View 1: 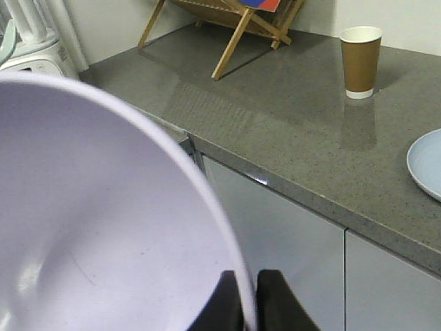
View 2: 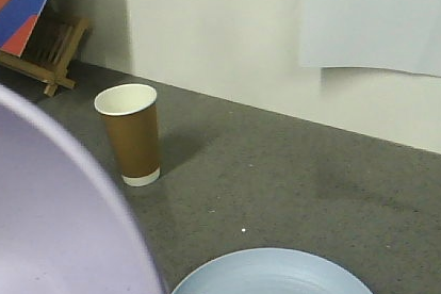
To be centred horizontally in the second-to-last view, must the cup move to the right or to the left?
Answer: left
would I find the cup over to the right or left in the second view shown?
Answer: left
